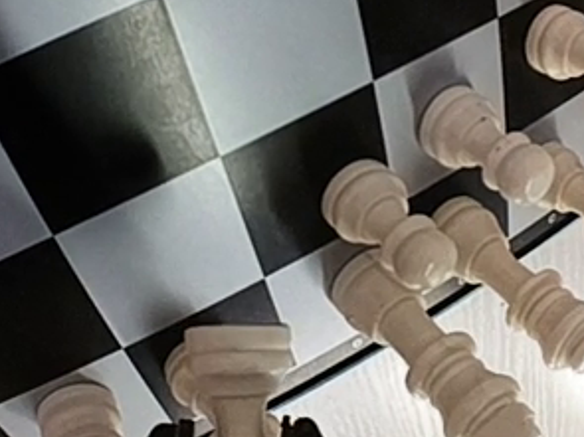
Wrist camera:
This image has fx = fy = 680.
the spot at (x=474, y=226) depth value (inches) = 5.7
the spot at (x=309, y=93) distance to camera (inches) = 4.6
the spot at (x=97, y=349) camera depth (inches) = 5.0
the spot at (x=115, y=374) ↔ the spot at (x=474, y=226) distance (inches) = 3.2
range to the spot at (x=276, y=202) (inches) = 5.0
